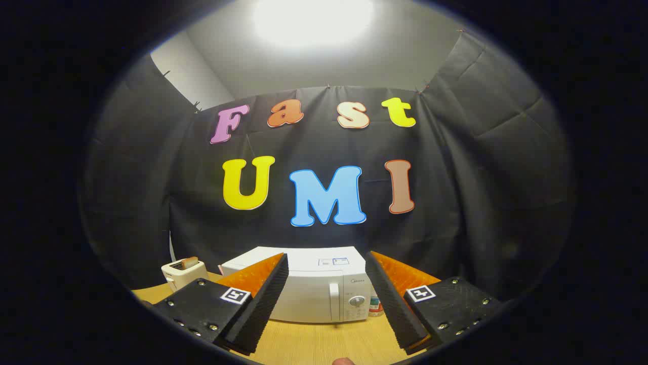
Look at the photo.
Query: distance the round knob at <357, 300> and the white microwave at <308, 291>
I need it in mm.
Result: Best guess: 124 mm.
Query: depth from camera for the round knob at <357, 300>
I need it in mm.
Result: 314 mm or so.
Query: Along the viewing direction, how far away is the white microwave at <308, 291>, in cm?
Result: That's 31.7 cm.
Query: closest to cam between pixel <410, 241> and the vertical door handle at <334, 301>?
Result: The vertical door handle at <334, 301> sits closer.
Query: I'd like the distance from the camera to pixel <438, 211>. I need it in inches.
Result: About 27.1 in.
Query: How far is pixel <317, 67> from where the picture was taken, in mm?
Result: It's about 1545 mm away.
